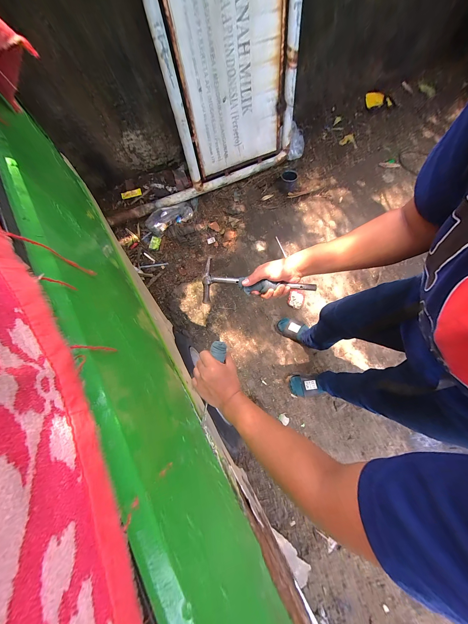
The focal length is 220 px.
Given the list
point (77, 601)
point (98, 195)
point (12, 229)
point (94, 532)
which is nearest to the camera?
point (77, 601)

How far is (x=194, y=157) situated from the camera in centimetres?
117.7

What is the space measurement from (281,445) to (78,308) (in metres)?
0.34

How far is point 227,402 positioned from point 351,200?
1503 millimetres

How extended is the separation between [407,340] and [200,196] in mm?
1324

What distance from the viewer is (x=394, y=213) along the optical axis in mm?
386

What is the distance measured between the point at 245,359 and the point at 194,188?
1.05 m

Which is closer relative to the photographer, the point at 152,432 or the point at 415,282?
the point at 152,432

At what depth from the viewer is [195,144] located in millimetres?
1171

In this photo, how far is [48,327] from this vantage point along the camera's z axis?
0.783ft

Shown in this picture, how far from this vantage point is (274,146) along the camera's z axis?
4.461 ft

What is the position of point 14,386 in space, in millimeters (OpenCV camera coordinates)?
(-175, 59, 175)

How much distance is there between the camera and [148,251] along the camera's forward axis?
4.362ft

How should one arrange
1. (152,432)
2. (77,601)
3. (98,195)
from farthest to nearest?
(98,195), (152,432), (77,601)

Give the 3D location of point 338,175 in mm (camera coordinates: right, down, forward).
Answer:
(679, -891, 1430)

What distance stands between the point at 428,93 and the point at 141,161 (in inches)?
82.00

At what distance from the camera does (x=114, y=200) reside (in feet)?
4.46

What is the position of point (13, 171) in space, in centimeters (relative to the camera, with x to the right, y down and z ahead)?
(-34.2, -21.8, 34.1)

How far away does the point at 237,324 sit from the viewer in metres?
1.22

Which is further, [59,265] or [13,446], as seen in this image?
[59,265]

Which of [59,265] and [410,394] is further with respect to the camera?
[410,394]

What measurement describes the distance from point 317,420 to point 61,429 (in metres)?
1.15

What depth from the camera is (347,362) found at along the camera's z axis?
1164 millimetres
